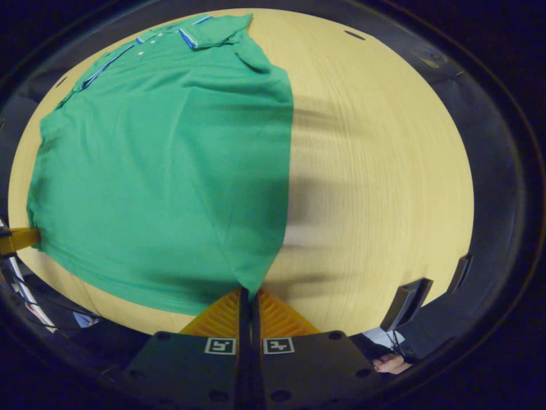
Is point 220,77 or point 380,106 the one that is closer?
point 220,77

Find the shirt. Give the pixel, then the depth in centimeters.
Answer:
(167, 171), 12.3 centimeters

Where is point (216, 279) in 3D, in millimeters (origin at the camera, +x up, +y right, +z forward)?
(-66, -42, 128)

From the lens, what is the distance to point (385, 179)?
0.144 m

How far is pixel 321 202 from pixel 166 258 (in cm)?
13.2

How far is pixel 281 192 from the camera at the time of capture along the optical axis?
0.133 m

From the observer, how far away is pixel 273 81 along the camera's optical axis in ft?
0.429

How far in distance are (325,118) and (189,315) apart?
235 millimetres

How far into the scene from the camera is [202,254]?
0.127 meters

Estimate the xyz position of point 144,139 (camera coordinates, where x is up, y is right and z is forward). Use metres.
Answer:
(0.066, -0.108, 0.120)

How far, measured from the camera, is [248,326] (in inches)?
3.12

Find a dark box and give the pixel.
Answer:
(404, 305)

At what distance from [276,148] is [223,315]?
0.134 meters

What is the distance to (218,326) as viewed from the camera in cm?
7.4

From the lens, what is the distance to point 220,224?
12.8 centimetres

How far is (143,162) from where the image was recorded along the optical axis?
12.1 cm

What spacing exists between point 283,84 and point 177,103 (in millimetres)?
98
